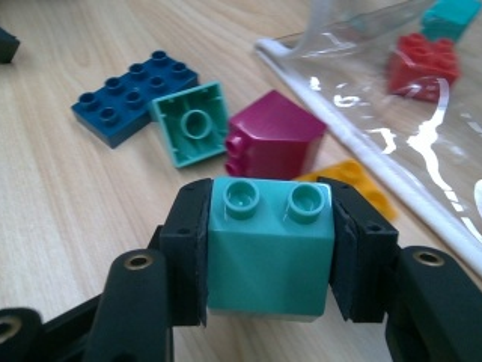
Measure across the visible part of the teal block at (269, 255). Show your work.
Physical size ≈ 3.4 cm
Endpoints: (266, 314), (274, 181)
Size in pixels = √((274 - 266)² + (314 - 181)²) = 133 px
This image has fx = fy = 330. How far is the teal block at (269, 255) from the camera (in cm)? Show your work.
Depth = focal length × physical size / size in pixels = 330 × 3.4 / 133 = 8.4 cm
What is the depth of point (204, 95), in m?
0.152
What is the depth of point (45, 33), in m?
0.220
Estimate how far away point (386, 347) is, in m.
0.117
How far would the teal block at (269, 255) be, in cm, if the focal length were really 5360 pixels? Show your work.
Depth = focal length × physical size / size in pixels = 5360 × 3.4 / 133 = 137.0 cm
